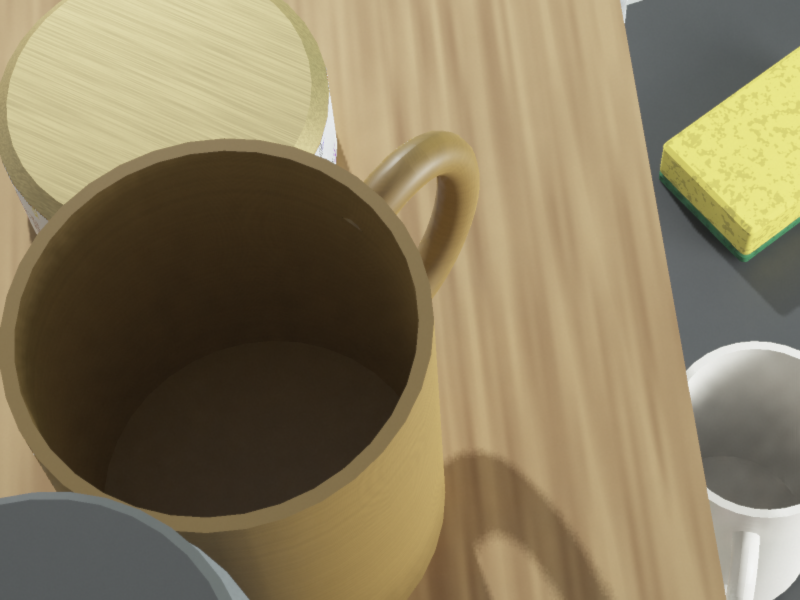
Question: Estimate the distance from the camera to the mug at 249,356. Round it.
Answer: about 46 centimeters

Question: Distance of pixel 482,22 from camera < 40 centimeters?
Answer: nope

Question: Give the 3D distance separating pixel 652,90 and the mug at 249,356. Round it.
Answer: about 44 centimeters

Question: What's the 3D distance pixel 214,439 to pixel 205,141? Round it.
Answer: about 10 centimeters

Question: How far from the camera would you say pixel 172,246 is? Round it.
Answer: about 40 centimeters

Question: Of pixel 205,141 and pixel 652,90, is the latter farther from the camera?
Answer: yep

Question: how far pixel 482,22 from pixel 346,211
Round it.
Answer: about 14 centimeters

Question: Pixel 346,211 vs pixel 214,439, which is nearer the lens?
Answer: pixel 346,211

